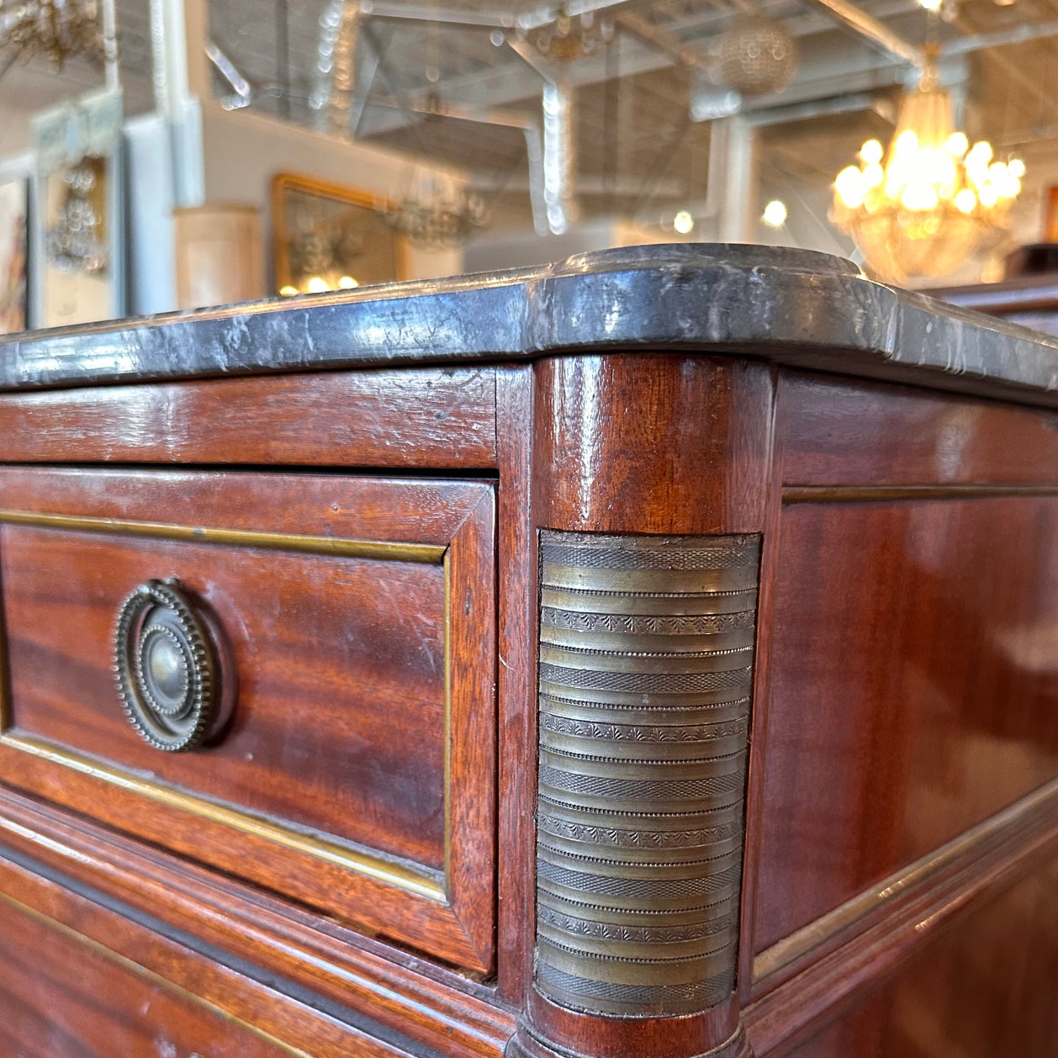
Roughly how long would you say the brass ring pull at <165, 667> is? Report lengths in m. -> 0.057 meters
Length of the engraved brass cylinder? Report lengths in m. -> 0.123 meters
Find the distance between the brass inlay line at <956, 850> and the brass ring pull at <165, 667>. Report lengths in m. -> 0.284 meters
Looking at the picture, what's the actual width of the engraved brass cylinder? Report lengths in m. -> 0.052 meters
Who's closer to the camera, the engraved brass cylinder or the brass inlay line at <956, 850>? -> the engraved brass cylinder
Tell me how far into the scene the brass ring pull at <165, 667> sits, measured from the camera. Report lengths in m. -> 0.521 meters
